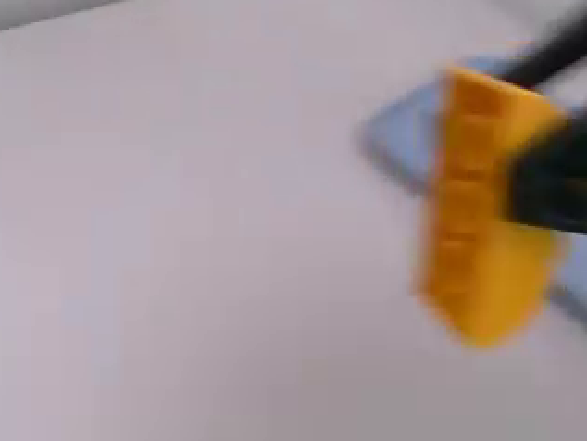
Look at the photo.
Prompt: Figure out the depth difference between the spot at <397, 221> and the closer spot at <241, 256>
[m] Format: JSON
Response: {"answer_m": 0.073}

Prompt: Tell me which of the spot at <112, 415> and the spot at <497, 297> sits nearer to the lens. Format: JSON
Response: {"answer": "spot at <497, 297>"}

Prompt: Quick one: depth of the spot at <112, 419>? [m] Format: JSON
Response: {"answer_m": 0.300}

